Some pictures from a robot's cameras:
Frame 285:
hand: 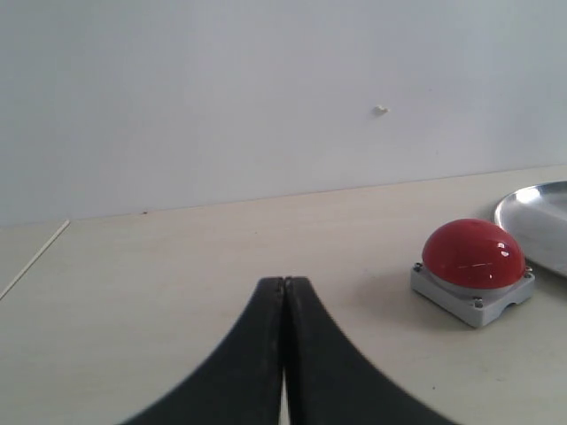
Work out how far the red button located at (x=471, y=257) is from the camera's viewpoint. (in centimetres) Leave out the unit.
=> 40.0
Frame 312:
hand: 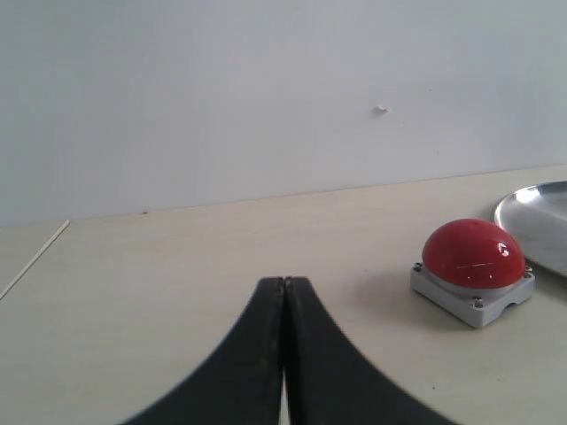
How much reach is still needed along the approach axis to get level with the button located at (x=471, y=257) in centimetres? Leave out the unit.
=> 25.3
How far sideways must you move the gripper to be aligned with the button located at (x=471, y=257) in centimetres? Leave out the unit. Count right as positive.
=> 17.1
